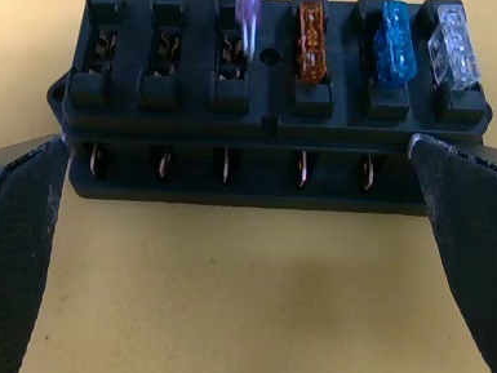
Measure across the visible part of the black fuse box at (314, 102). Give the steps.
Physical size ≈ 10.4 cm
Opposite edges: (48, 93), (489, 108)
Size in pixels = √((489 - 48)² + (108 - 93)²) = 441 px
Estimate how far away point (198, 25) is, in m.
0.122
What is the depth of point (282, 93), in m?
0.111
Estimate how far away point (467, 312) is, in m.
0.080
